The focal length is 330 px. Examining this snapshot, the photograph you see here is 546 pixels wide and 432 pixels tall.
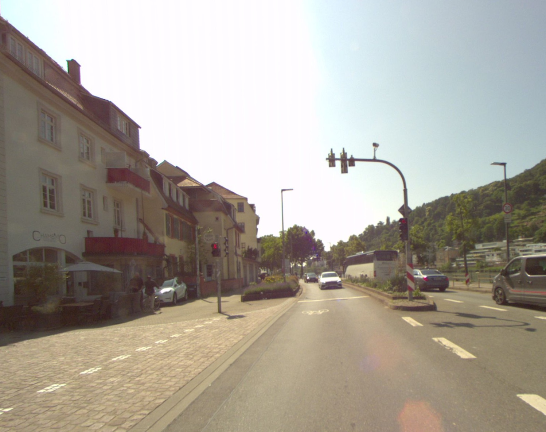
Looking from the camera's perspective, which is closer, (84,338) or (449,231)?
(84,338)

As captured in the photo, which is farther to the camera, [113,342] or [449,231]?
[449,231]

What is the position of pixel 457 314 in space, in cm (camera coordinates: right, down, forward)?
(624, 324, 1001)

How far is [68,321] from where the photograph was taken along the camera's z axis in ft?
46.6

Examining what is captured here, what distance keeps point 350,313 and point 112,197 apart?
59.0 ft

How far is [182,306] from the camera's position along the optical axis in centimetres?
1942

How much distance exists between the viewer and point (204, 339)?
28.1ft

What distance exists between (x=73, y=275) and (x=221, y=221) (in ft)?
55.9

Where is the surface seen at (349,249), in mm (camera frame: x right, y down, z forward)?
(14323, 6030, 59769)

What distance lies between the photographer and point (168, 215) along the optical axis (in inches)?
1080

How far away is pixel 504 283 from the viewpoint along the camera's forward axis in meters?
11.2

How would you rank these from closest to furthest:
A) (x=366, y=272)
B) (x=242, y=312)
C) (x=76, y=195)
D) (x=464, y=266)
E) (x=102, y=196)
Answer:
(x=242, y=312), (x=76, y=195), (x=102, y=196), (x=464, y=266), (x=366, y=272)

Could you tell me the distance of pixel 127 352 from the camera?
24.5 feet

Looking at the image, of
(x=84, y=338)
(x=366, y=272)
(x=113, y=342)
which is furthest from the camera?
(x=366, y=272)

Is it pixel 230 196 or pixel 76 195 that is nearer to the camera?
pixel 76 195

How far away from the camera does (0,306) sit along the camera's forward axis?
14254 mm

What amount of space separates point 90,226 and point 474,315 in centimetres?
2021

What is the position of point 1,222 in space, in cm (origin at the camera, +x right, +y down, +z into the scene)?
(-1059, 46, 1529)

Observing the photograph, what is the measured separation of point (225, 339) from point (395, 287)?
9.30m

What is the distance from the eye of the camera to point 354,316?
10496 mm

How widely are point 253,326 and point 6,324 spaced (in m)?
8.11

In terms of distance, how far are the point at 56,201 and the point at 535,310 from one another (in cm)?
2201

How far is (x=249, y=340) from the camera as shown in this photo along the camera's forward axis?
7.90 m
